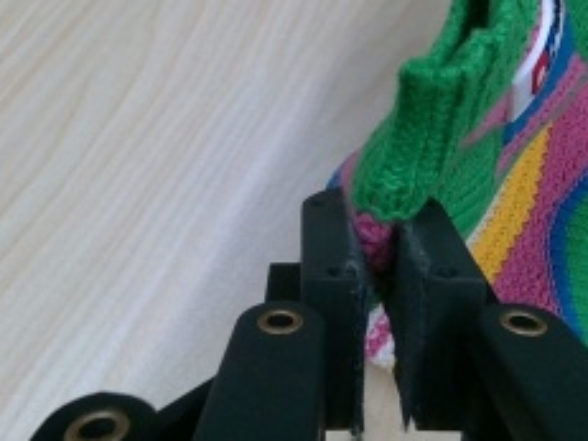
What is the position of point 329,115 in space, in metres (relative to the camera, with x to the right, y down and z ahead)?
(0.016, -0.048, 0.250)

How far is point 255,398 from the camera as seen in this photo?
0.198ft

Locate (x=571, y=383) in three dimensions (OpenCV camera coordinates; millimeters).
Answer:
(30, 17, 58)

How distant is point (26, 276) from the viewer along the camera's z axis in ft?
0.731

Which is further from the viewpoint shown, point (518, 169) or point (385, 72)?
point (385, 72)

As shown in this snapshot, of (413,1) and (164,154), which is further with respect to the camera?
(413,1)

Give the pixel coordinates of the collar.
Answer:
[540,47]

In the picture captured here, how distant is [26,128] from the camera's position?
0.254 m

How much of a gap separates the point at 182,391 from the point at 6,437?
0.062 meters

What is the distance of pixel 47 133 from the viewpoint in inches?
9.94

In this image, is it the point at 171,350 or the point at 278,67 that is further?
the point at 278,67

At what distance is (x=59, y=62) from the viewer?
271 mm

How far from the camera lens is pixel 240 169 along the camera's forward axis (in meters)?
0.240

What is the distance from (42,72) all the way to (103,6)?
0.049 metres

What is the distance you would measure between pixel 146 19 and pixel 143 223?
11.6cm

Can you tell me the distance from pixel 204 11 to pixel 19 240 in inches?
5.62

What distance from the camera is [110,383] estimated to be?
0.669 feet

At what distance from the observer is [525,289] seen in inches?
7.97
